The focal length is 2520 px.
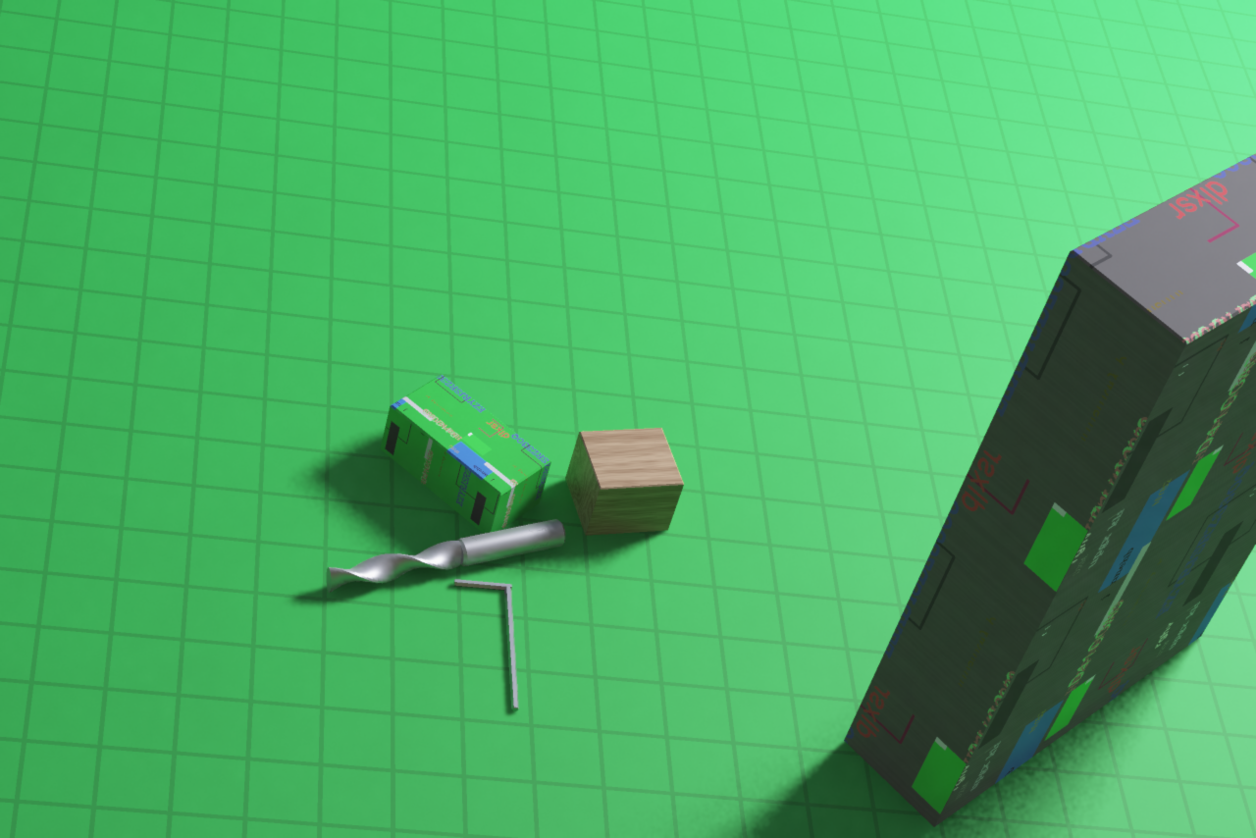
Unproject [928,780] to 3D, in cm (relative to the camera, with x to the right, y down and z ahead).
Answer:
(12.4, 14.9, 104.0)

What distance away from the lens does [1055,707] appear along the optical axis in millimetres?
1060

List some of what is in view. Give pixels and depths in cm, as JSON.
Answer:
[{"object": "hex key", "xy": [508, 629], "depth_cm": 107.0}]

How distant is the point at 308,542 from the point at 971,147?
49.8cm

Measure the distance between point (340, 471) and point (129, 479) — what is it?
0.093 meters

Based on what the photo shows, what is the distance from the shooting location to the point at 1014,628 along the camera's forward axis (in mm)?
969

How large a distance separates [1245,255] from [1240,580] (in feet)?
1.100

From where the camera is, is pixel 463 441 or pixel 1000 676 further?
pixel 463 441

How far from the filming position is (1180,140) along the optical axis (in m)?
1.448

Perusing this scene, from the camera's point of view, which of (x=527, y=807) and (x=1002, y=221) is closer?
(x=527, y=807)

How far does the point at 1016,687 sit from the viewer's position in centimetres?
99.4

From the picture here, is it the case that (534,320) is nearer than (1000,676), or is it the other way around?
(1000,676)

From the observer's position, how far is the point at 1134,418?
886mm

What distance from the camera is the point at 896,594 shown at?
3.740 feet

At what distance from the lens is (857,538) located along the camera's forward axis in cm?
116.0

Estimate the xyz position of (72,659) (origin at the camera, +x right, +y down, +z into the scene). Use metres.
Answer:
(-0.223, 0.097, 1.010)

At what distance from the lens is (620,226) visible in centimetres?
128.0

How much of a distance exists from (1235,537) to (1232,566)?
36 mm
